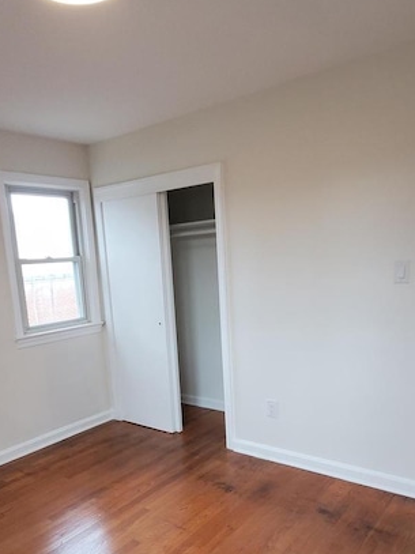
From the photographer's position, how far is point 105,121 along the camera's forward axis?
3529 mm

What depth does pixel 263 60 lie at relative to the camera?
8.82 ft

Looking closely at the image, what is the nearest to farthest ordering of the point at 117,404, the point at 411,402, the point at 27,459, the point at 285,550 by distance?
the point at 285,550 < the point at 411,402 < the point at 27,459 < the point at 117,404

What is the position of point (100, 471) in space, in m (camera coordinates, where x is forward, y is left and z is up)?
(3.14, 0.79, -1.44)

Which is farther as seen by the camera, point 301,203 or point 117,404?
point 117,404

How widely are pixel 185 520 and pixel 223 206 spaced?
2063 mm

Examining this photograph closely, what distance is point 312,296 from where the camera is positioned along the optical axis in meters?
3.01

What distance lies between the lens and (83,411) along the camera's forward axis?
400 centimetres

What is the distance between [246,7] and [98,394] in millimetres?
3235

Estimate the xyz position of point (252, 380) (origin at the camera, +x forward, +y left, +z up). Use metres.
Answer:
(3.32, -0.32, -0.78)

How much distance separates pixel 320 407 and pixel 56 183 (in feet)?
8.95

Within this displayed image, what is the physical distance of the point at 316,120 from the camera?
295 centimetres

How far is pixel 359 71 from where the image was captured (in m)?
2.79

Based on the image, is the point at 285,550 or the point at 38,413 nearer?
the point at 285,550

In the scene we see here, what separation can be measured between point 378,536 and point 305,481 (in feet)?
2.20

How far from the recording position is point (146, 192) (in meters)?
3.75

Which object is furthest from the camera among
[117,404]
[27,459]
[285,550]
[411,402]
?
[117,404]

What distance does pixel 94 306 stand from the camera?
13.7ft

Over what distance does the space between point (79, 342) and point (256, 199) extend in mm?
2006

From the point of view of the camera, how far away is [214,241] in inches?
168

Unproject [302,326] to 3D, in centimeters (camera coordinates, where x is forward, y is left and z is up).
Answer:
(306, -62, -35)

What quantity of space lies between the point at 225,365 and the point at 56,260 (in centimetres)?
172

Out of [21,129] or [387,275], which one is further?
[21,129]
